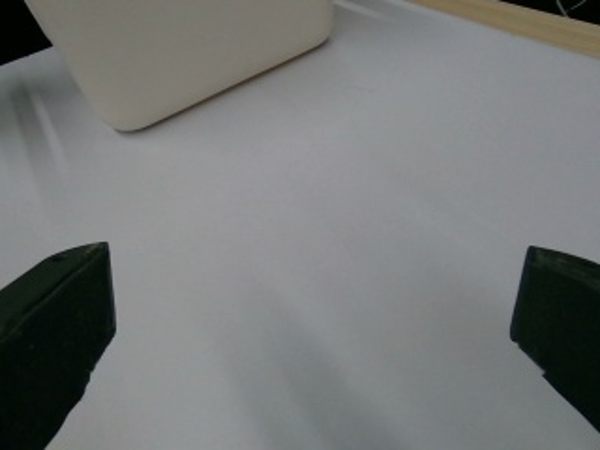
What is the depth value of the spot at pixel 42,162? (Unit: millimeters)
The spot at pixel 42,162 sits about 341mm away.
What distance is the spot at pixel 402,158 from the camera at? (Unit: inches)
The camera is 11.2in from the spot at pixel 402,158.
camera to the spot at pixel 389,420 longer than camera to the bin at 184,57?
no
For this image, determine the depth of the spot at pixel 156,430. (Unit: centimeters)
Approximately 18.4cm.
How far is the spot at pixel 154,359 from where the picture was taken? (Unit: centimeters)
Looks like 20.7cm.
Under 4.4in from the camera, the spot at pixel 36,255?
no
